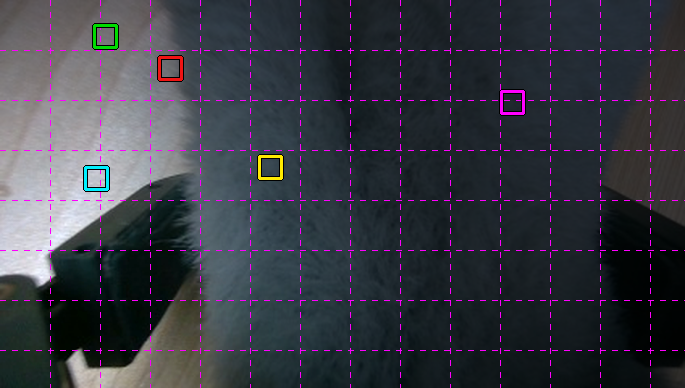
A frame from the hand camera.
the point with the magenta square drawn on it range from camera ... 5.7 cm
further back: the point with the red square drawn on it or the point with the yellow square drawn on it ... The point with the red square drawn on it
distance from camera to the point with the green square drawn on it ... 9.9 cm
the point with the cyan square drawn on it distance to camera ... 9.4 cm
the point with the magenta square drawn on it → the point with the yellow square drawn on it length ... 4.1 cm
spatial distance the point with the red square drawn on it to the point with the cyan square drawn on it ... 3.7 cm
